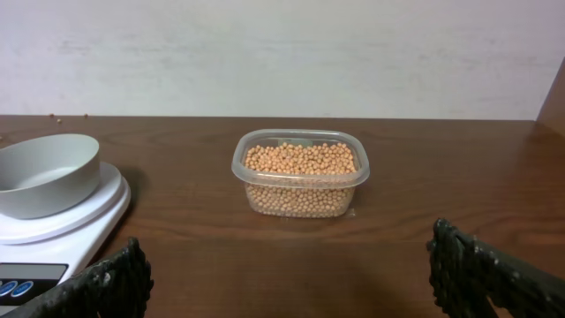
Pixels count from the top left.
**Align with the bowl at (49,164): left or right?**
My answer: left.

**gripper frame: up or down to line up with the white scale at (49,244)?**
Move the gripper down.

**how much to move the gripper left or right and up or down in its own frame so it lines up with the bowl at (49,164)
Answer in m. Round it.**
Go 0.29 metres to the left and 0.09 metres down.

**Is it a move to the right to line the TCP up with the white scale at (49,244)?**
Nope.

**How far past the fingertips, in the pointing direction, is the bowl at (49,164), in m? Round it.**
0.25 metres in the pointing direction.

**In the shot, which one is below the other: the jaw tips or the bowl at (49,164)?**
In the shot, the jaw tips are below the bowl at (49,164).

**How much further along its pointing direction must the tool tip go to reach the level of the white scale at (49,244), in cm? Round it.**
Approx. 15 centimetres.

